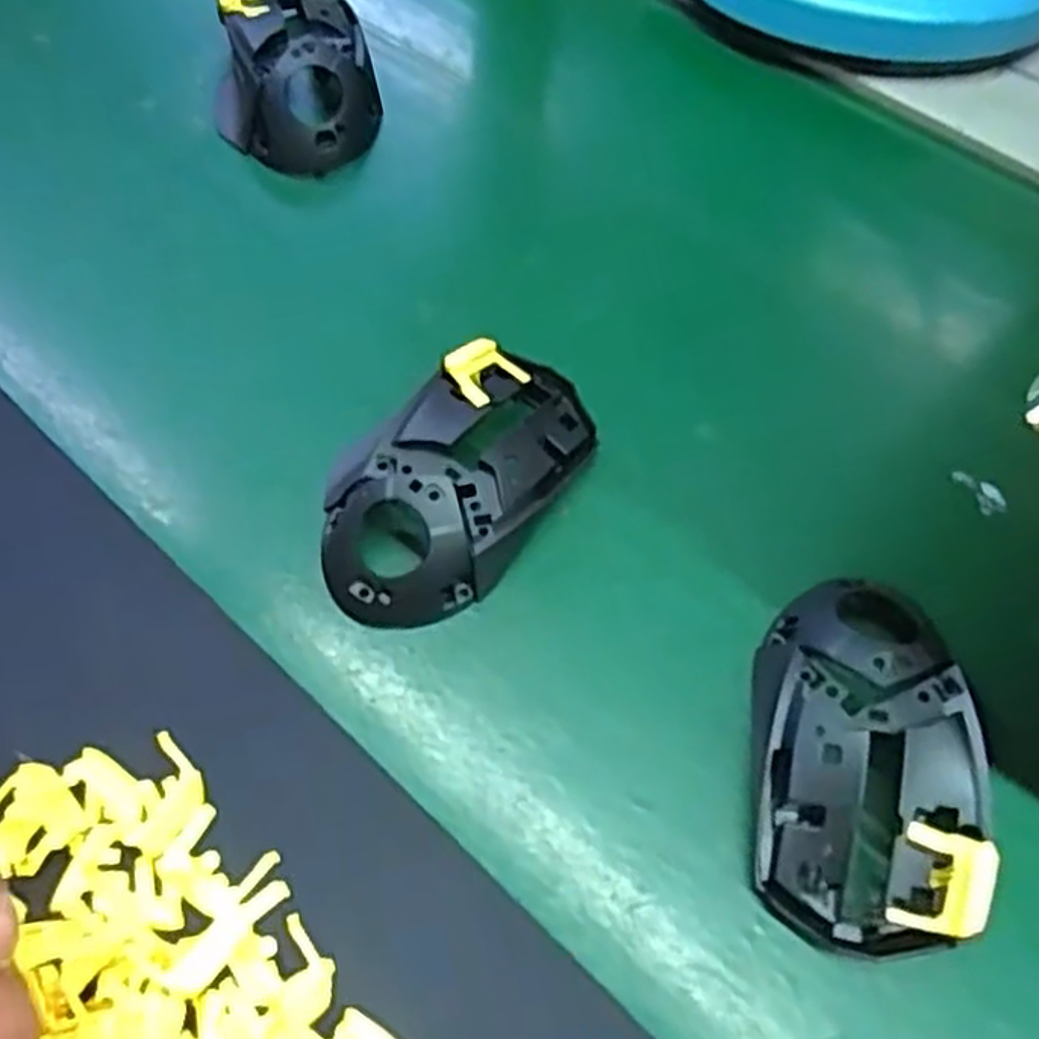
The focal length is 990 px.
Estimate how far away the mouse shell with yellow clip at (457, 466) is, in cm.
35.5
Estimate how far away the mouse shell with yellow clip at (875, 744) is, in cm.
30.8
